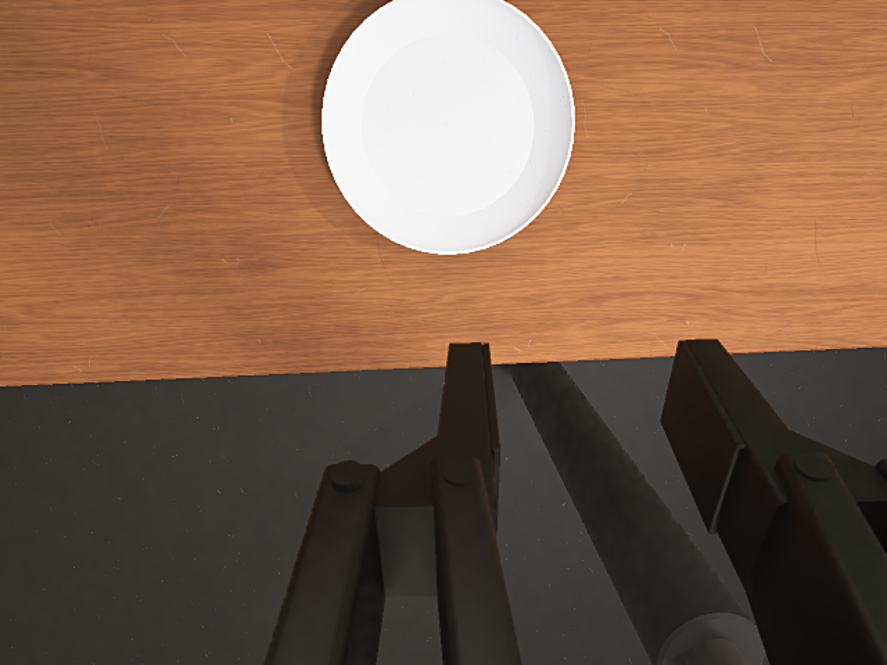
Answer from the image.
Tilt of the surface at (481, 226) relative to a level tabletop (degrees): 26 deg
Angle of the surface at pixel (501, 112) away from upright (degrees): 90 deg
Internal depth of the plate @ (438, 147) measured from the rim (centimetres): 1.2 centimetres
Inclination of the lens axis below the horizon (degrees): 73 deg
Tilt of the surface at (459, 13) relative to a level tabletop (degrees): 27 deg
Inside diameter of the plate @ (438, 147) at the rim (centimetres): 15.0 centimetres
